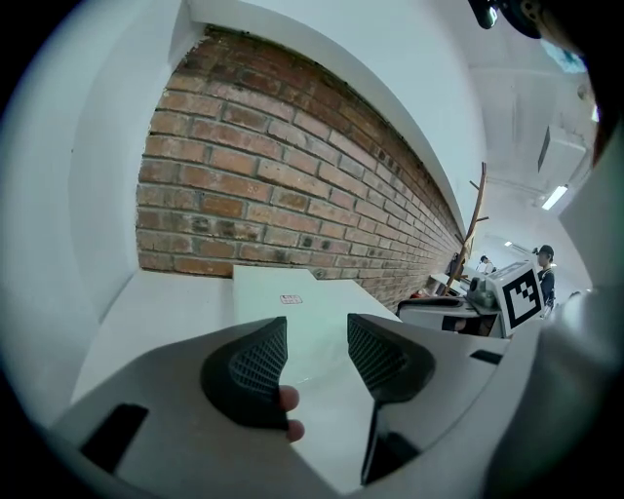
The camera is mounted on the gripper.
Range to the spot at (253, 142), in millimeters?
It's 309 mm away.
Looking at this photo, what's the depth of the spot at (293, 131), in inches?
Close to 13.4 in.
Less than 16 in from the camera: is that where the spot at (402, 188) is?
No
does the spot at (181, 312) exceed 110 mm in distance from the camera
Yes
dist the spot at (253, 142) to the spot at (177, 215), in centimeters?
approx 25.7 cm
